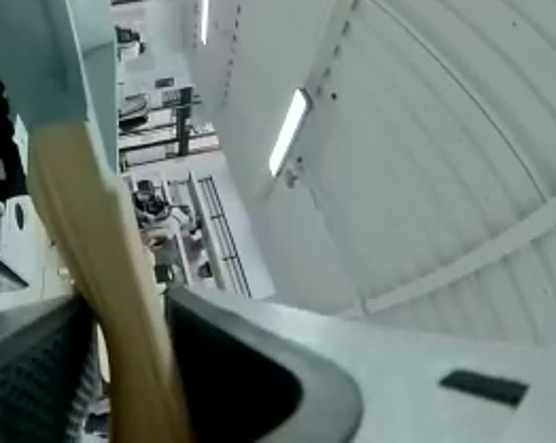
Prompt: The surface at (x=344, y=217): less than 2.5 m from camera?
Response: no

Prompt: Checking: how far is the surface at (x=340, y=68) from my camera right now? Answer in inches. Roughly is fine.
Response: Close to 107 in.

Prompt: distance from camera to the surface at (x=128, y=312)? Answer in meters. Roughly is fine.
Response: Roughly 0.08 m.

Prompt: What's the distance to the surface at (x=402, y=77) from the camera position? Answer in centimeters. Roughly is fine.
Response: Roughly 223 cm from the viewpoint.

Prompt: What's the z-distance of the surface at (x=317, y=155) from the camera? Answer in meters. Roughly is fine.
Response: Depth: 3.46 m.

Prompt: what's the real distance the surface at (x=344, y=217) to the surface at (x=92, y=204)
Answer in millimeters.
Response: Straight line: 3344 mm.

